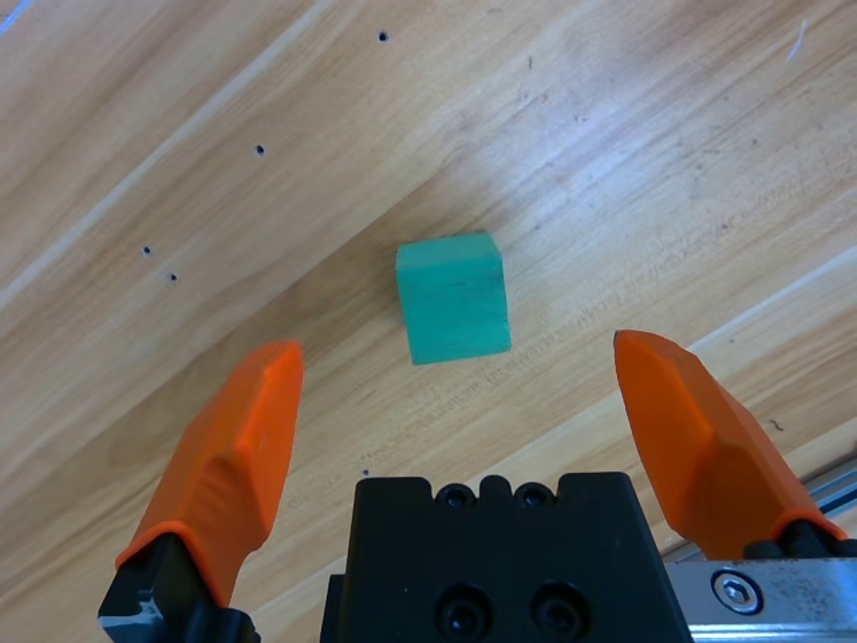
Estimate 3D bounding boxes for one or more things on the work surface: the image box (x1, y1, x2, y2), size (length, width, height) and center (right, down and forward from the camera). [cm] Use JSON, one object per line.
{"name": "green cube", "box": [396, 233, 512, 364], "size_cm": [4.2, 4.0, 4.1], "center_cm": [1.0, -1.3, 22.2]}

